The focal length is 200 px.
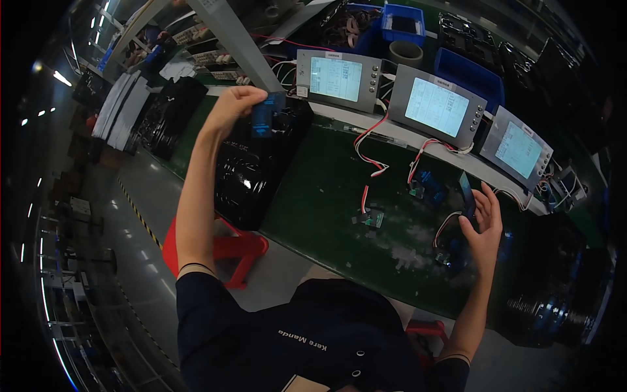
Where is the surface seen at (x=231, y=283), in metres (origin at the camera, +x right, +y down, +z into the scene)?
(-0.507, 0.501, 0.999)

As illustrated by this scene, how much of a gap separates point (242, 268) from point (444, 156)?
109.5 centimetres

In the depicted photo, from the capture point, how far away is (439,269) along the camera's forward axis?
1.055ft

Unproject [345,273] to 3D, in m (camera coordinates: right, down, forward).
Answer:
(0.050, 0.148, 0.363)

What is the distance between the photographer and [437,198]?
346 millimetres

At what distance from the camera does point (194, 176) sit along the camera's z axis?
0.281 metres

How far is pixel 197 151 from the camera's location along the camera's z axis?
27.6 cm

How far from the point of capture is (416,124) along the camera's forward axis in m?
0.359

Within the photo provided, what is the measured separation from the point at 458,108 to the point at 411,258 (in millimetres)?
308

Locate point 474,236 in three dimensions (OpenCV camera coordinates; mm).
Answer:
(238, 60, 234)

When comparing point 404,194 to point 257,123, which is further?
point 404,194

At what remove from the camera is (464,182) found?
0.862ft

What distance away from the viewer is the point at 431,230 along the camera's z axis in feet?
1.123

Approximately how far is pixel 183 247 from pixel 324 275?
15.75 inches

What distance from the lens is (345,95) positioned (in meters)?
0.388

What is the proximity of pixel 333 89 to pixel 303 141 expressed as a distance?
13.7 centimetres

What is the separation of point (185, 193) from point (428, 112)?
1.537 ft

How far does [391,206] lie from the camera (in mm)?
368

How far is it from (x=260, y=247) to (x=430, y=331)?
1.074 m
